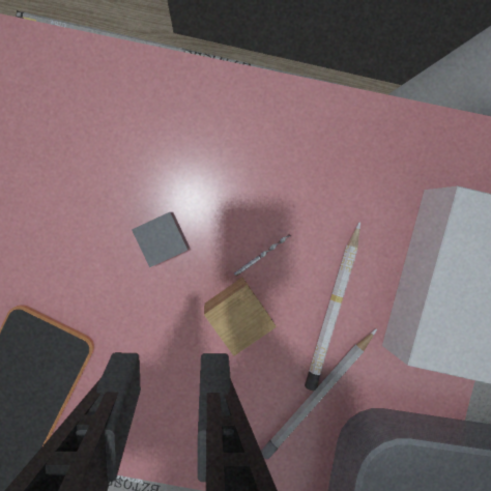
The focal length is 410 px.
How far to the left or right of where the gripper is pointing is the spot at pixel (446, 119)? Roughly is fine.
right by 20 centimetres

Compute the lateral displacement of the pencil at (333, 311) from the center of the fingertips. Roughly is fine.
right by 11 centimetres

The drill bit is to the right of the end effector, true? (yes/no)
yes

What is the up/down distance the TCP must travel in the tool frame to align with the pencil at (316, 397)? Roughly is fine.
down by 14 centimetres

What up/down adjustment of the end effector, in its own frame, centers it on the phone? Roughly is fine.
down by 14 centimetres

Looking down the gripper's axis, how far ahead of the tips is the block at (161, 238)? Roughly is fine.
19 centimetres

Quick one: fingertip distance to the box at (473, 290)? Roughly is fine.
26 centimetres

